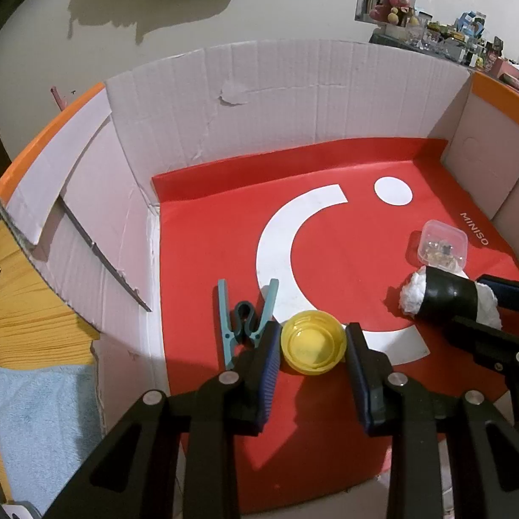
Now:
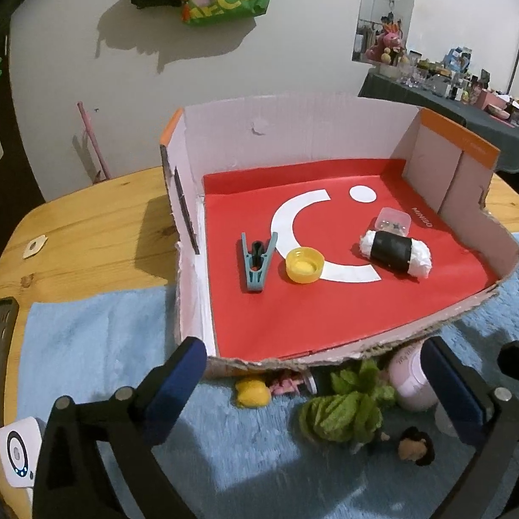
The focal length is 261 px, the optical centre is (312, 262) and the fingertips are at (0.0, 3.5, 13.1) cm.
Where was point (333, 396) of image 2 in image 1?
out of view
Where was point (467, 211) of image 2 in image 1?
out of view
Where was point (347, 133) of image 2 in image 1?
[369, 102]
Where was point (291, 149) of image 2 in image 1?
[286, 125]
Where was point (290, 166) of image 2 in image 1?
[285, 151]
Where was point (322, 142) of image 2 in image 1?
[331, 114]
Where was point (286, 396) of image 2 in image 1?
out of view
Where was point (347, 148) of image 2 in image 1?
[368, 122]
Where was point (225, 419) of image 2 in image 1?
out of view
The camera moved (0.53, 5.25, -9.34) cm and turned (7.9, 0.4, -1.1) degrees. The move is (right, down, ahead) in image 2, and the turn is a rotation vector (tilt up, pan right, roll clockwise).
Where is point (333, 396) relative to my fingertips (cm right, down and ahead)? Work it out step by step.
Match in image 1: out of view, so can't triangulate
Depth: about 12.7 cm
Right of the camera: about 1.1 cm
Down from the camera: about 7.2 cm
Offset = (right, down, depth) - fingertips = (1.1, 7.2, 12.7) - (0.0, 3.5, 13.1) = (1.1, 3.7, -0.4) cm
Is that point where the fingertips would close? no
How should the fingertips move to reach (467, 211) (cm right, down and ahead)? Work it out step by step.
Match in image 1: out of view, so can't triangulate
Depth: about 24.5 cm
Right of the camera: about 17.1 cm
Down from the camera: about -5.6 cm
Offset = (right, down, depth) - fingertips = (17.1, -5.6, 24.5) - (0.0, 3.5, 13.1) = (17.1, -9.1, 11.4) cm
Is that point where the fingertips would close? no
